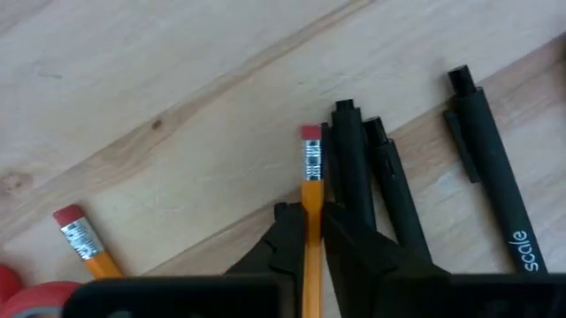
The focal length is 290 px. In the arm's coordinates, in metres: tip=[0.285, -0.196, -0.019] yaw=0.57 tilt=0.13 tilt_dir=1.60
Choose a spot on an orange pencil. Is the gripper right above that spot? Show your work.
Orange pencil: at (309, 177)
Where the gripper would land: (311, 211)
Error right in the picture ~ -0.003 m
Error up in the picture ~ 0.017 m
Picture right, in the arm's axes = (cos(yaw), sin(yaw)) = (cos(0.57), sin(0.57)) = (0.842, 0.540)
Picture up, in the arm's axes = (-sin(yaw), cos(yaw)) = (-0.540, 0.842)
Move = error right * picture right + error up * picture up = -0.003 * (0.842, 0.540) + 0.017 * (-0.540, 0.842) = (-0.012, 0.013) m
Target = tip + move = (0.285, -0.196) + (-0.012, 0.013) = (0.273, -0.183) m
Distance to move = sqrt((-0.012)**2 + 0.013**2) = 0.018 m
Lined up (within 0.02 m)? 0.018 < 0.02, so yes
